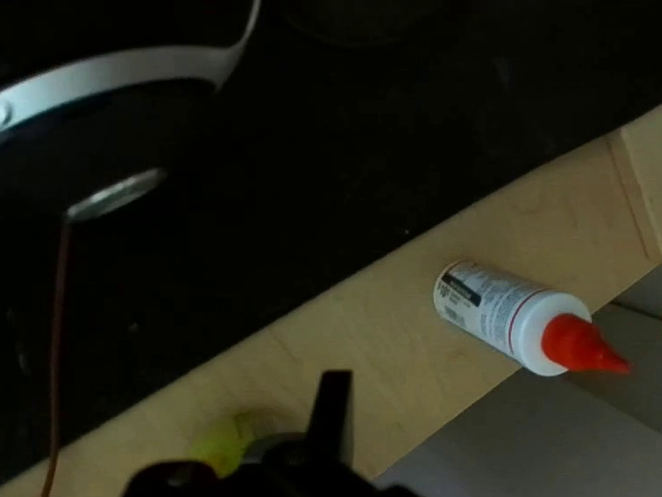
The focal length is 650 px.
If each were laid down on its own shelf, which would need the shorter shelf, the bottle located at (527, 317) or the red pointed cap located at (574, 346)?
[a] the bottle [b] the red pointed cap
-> [b]
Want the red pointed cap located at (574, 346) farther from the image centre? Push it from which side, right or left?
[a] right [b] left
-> [b]
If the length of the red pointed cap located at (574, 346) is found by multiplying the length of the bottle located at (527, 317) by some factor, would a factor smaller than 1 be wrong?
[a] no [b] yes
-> [a]
